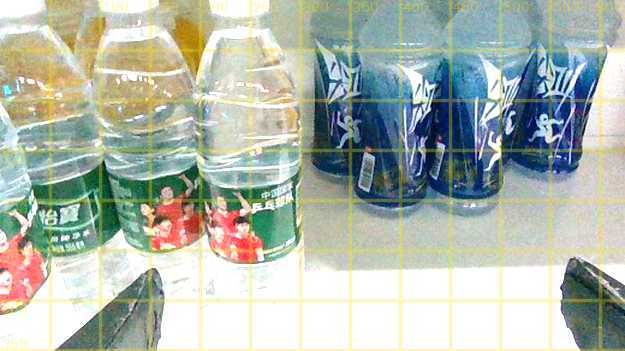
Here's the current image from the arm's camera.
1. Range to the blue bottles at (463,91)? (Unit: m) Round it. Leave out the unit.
0.40
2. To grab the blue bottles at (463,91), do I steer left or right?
right
